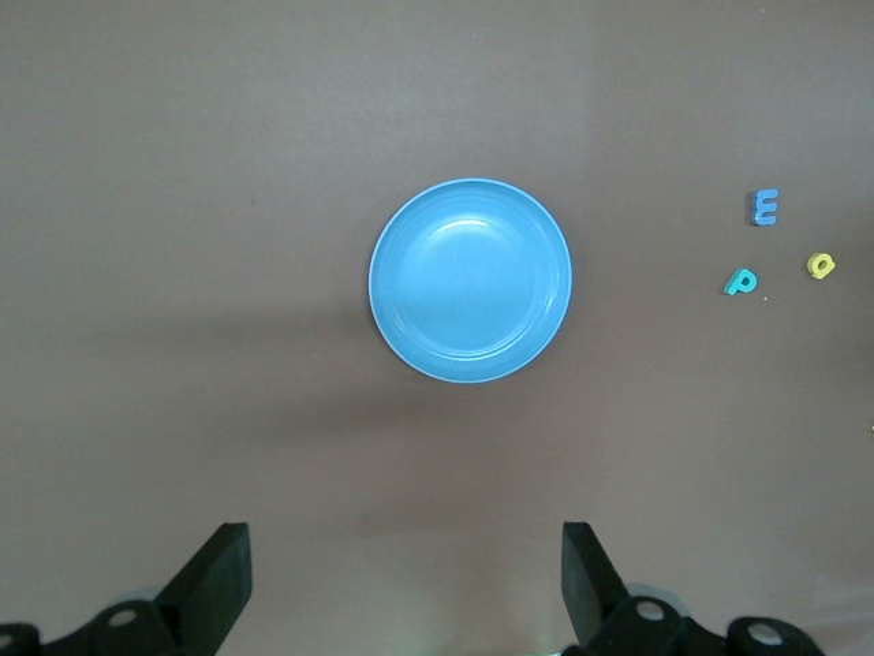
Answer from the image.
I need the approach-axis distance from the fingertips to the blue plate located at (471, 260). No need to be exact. 37 centimetres.
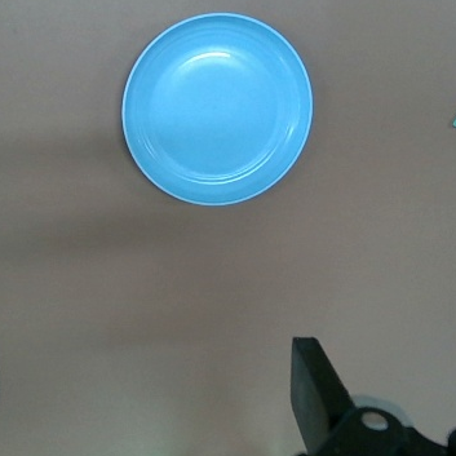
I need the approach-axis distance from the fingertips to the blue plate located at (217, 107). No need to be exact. 37 centimetres.
